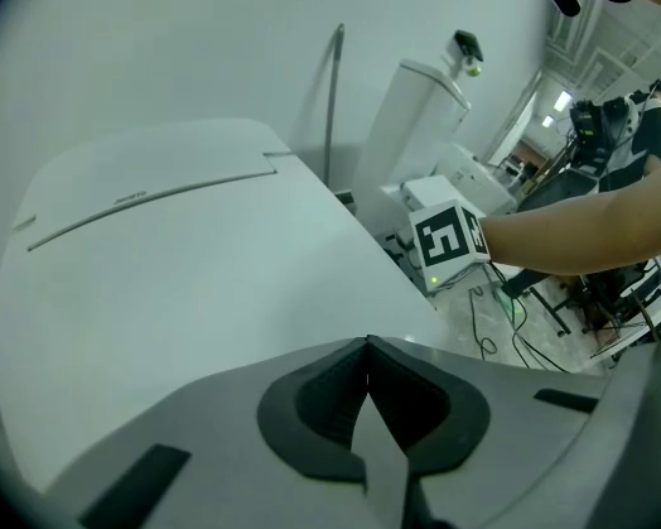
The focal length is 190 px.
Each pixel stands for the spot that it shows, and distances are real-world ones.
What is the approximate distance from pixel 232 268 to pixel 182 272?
0.04 meters

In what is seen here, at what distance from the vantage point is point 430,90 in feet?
0.97

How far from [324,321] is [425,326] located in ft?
0.34

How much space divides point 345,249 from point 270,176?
0.14m

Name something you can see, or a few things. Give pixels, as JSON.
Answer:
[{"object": "lid", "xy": [178, 259]}]

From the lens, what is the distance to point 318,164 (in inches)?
30.42

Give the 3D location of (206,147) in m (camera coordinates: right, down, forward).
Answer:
(-0.180, -0.157, 0.219)

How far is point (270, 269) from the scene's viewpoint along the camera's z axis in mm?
164

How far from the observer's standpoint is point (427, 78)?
0.28 metres

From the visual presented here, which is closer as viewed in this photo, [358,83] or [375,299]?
[375,299]

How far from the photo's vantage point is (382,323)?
0.546 ft

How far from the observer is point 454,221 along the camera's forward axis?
0.16m

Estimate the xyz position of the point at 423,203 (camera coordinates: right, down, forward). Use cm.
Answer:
(24.5, -15.9, 45.2)

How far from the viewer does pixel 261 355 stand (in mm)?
129

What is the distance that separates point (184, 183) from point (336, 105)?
64.0 centimetres

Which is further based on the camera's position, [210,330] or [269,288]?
[269,288]

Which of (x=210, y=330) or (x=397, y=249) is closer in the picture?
(x=210, y=330)

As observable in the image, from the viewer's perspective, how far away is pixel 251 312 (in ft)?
0.47
